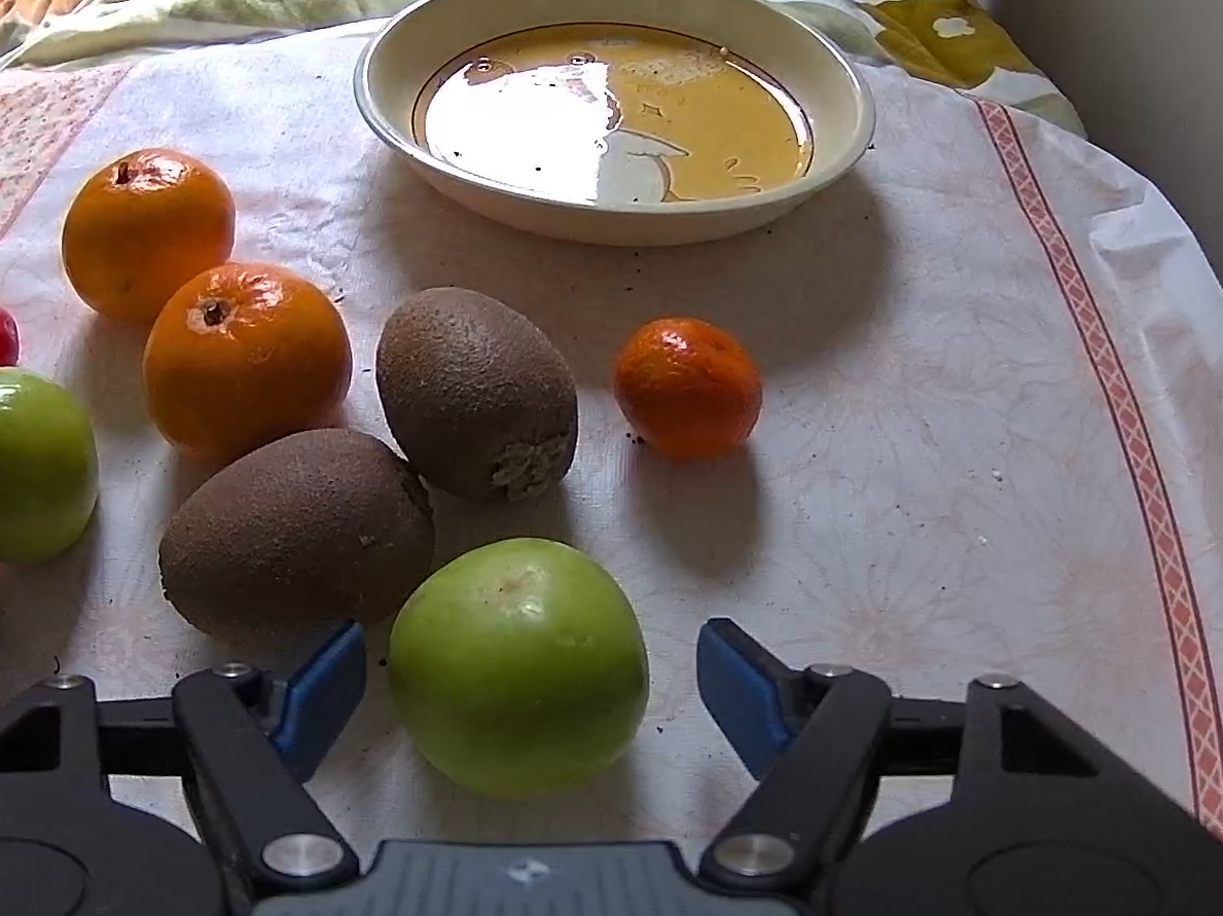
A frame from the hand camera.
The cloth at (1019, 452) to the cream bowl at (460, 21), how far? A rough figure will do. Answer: About 0.29 m.
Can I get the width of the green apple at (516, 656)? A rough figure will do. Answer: About 0.05 m.
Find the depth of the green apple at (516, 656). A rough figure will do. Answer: About 0.13 m.
